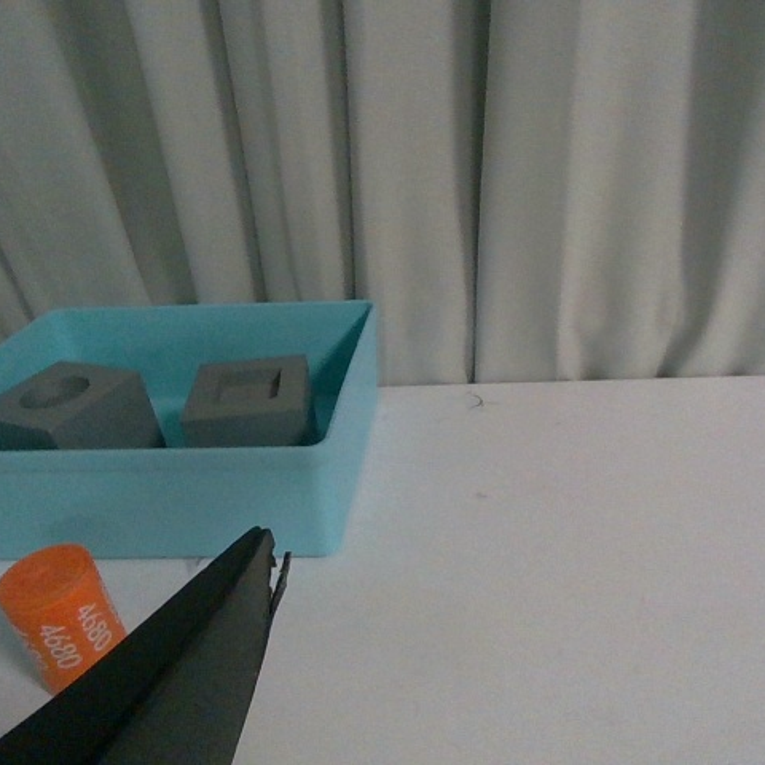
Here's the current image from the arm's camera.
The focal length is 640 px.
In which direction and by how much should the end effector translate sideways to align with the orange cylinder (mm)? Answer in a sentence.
That's 221 millimetres to the left.
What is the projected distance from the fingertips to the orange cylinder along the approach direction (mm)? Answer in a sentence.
It's 158 millimetres.
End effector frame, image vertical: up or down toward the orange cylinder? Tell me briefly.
Down, as the camera sees it.
